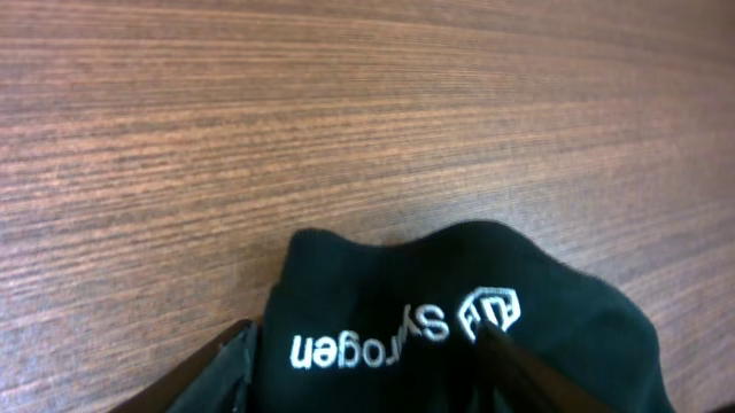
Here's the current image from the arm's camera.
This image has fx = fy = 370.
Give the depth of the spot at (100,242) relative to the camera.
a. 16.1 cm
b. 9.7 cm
b.
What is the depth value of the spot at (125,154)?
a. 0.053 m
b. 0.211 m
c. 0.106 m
c.
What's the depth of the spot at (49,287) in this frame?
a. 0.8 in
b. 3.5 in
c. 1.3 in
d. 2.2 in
b.
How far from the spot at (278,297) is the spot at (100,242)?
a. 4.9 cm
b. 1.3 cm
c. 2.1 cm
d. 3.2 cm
a.
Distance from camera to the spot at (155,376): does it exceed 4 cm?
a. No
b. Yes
b.
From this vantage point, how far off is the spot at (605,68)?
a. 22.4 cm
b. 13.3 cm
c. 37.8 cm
a.
